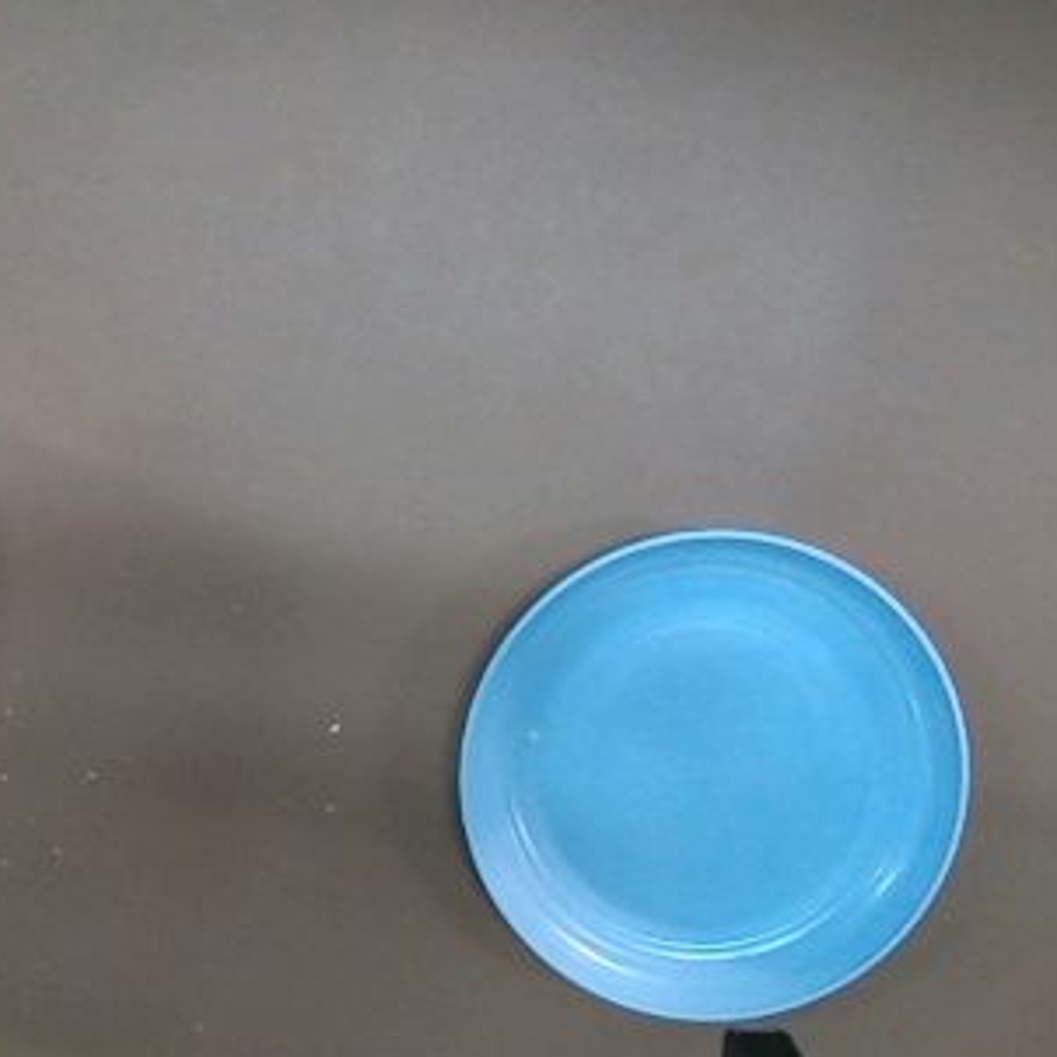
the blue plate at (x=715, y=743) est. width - 7.8 in.
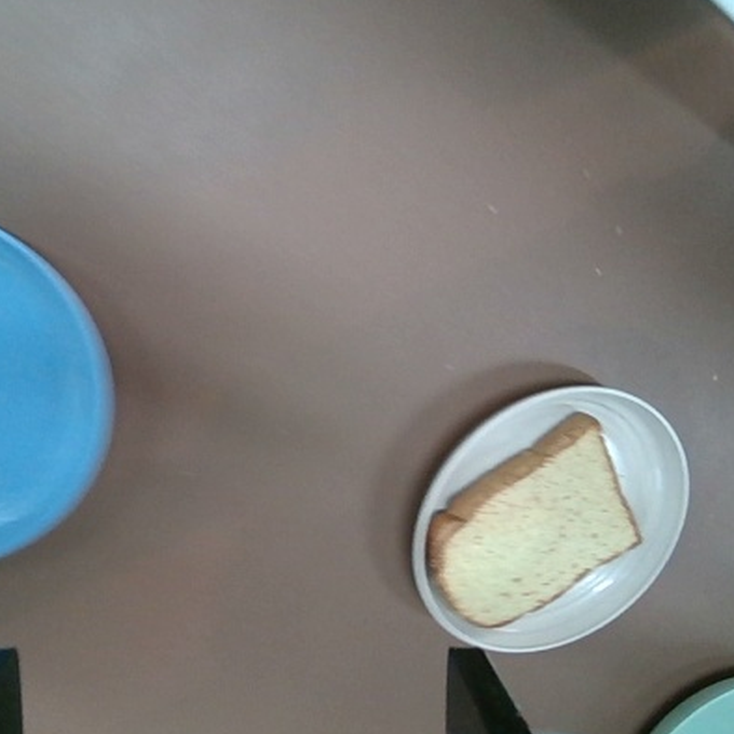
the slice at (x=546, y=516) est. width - 5.5 in.
